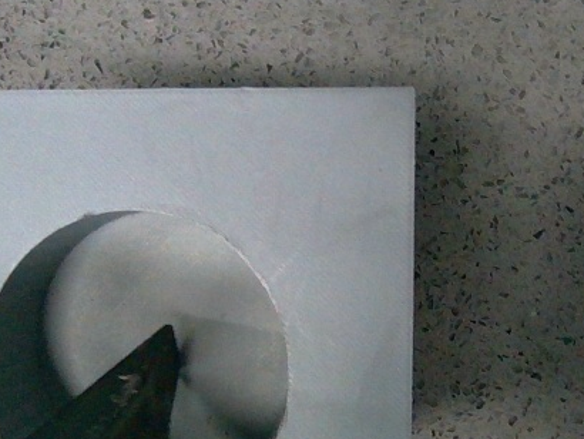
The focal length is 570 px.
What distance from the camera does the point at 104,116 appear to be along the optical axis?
0.309ft

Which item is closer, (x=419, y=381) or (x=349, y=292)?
(x=349, y=292)

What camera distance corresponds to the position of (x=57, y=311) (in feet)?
0.352

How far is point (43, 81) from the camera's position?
175mm

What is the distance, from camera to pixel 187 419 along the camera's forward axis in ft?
0.346

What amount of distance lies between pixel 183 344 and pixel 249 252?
25 mm

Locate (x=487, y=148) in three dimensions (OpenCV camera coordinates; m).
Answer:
(0.056, -0.020, 0.159)

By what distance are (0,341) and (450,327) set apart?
11.4 cm

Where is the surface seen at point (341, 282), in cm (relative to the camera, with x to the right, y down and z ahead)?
(0.8, 1.0, 9.0)

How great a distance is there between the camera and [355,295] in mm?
90

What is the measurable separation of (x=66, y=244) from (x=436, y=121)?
105 millimetres

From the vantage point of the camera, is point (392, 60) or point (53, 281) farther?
point (392, 60)

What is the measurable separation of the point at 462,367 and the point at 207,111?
11.1 cm

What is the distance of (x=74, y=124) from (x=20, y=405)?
0.162 ft

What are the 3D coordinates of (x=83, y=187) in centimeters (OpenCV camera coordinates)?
(-3.4, -0.5, 9.5)

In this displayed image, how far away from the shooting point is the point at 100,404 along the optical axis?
79 millimetres

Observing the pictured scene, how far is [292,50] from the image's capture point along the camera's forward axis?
16.5 centimetres

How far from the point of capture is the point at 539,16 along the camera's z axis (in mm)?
156

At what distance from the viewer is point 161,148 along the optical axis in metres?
0.093

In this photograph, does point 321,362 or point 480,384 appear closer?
point 321,362

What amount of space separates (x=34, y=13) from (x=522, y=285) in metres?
0.165
